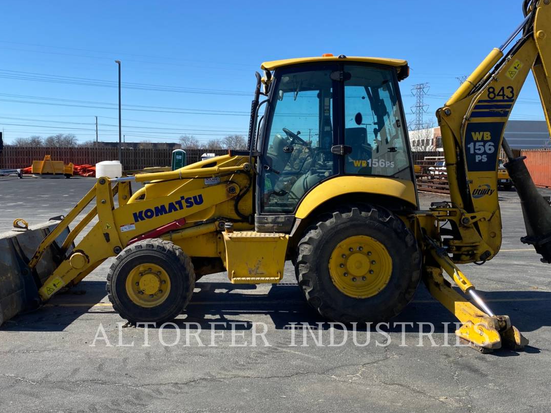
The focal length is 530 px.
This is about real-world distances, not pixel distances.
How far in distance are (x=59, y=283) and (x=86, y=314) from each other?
1.50 feet

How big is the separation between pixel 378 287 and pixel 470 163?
5.77 feet

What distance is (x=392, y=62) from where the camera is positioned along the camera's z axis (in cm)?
545

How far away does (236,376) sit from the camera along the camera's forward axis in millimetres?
4328

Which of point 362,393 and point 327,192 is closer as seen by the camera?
point 362,393

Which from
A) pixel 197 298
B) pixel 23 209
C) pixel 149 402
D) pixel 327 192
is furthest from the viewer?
pixel 23 209

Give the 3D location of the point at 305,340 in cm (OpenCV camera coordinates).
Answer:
(28, 128, 513)

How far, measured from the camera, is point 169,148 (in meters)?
63.7

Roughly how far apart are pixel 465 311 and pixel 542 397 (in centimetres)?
112

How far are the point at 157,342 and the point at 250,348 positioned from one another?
2.91ft

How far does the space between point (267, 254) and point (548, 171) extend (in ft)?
105

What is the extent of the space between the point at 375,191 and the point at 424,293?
230cm

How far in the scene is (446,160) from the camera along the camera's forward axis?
5967mm

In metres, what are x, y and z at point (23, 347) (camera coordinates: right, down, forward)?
(-2.31, 1.29, 4.94)

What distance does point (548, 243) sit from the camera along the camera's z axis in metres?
5.93

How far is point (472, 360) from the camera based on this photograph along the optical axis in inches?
182

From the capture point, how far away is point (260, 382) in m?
4.22

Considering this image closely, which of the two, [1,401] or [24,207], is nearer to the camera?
[1,401]

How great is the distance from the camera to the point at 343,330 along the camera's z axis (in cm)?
536

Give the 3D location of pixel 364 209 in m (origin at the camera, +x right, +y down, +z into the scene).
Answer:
(0.89, 0.03, 5.35)

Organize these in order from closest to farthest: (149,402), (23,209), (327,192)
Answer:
(149,402) → (327,192) → (23,209)

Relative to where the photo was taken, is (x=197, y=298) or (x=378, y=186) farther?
(x=197, y=298)

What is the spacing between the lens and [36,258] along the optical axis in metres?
5.95
